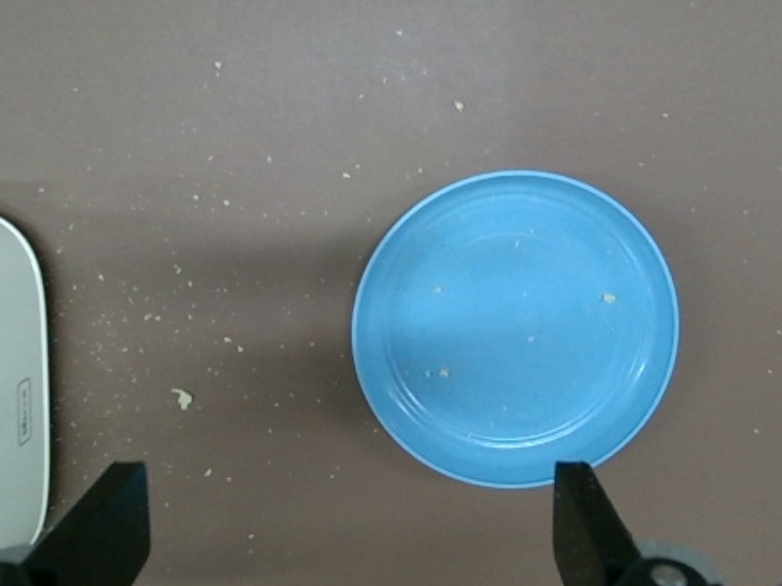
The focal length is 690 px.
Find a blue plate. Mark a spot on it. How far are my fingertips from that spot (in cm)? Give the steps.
Where the fingertips would meet: at (353, 475), depth: about 16.4 cm
Blue plate: at (516, 318), depth: about 43.5 cm
Forward = object depth - fingertip depth = 43.5 - 16.4 = 27.1 cm
Right of the fingertips: about 8.6 cm
Down from the fingertips: about 0.3 cm
Total distance = sqrt(forward^2 + right^2 + down^2) = sqrt(27.1^2 + 8.6^2 + 0.3^2) = 28.4 cm
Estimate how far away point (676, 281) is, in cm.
44.2
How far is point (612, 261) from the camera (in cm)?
42.8
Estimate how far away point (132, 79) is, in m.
0.42
